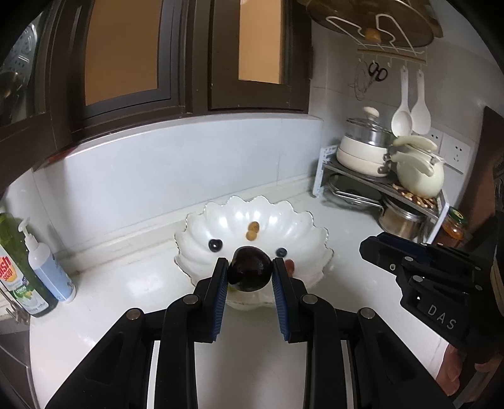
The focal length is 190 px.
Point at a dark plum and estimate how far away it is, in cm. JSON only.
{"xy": [251, 267], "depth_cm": 11.1}
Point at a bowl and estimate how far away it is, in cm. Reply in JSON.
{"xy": [291, 230], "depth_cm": 41.5}
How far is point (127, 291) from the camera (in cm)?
29.4
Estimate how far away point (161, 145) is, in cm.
32.9
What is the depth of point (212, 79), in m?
0.366
